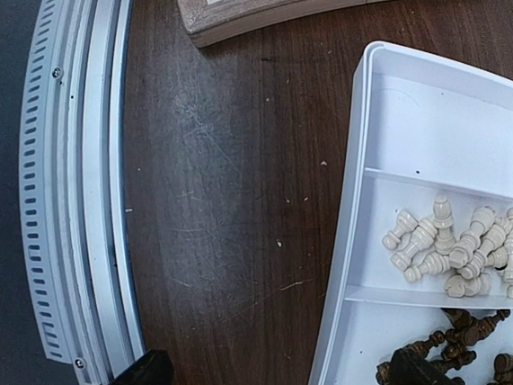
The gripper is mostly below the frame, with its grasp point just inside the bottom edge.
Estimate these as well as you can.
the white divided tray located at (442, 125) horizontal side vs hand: right
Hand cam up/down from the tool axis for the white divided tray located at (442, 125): up
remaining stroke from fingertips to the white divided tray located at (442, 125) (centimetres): 14.7
